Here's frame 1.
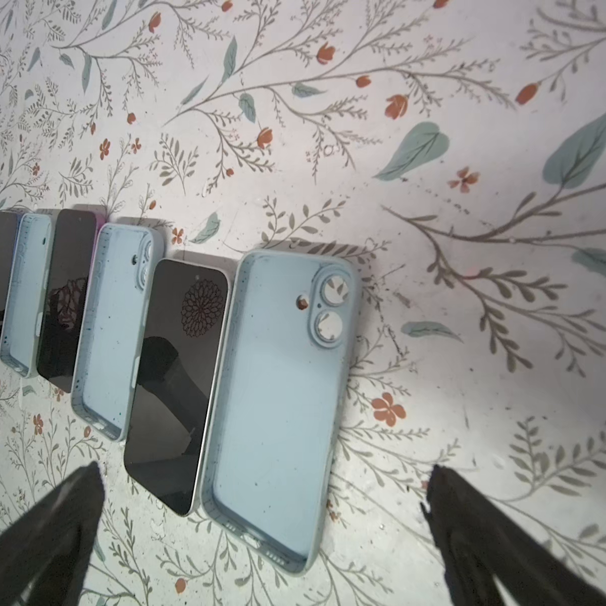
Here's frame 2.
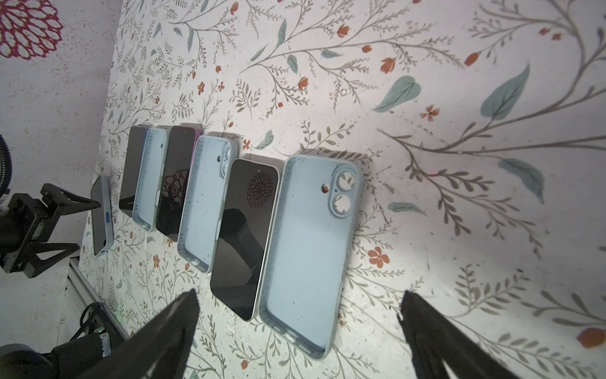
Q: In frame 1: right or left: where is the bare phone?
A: left
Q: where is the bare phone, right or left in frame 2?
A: left
